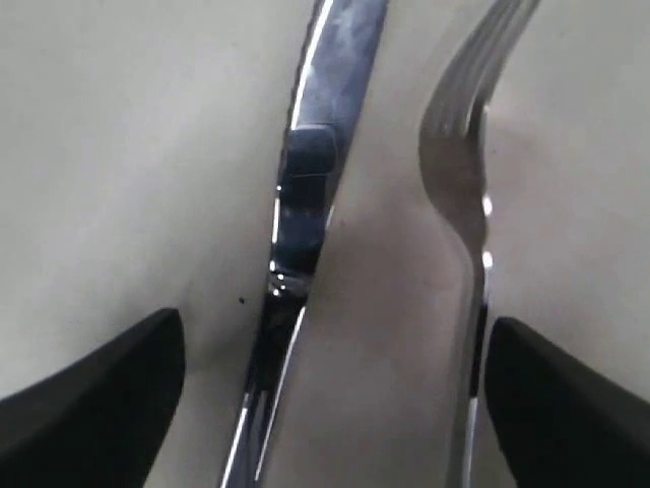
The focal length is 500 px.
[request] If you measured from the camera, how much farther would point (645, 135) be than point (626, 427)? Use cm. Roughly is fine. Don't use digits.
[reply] Six centimetres.
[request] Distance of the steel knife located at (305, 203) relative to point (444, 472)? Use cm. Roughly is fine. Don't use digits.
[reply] Eight centimetres.
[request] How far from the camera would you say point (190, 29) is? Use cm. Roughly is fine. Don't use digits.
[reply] Twelve centimetres.
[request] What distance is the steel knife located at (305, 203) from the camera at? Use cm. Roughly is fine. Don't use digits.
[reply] Thirteen centimetres.
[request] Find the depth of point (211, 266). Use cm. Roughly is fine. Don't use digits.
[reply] Thirteen centimetres.
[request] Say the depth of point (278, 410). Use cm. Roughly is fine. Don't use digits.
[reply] Thirteen centimetres.
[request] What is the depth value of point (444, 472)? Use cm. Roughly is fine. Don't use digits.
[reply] Fourteen centimetres.
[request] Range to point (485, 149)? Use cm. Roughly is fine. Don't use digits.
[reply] Thirteen centimetres.
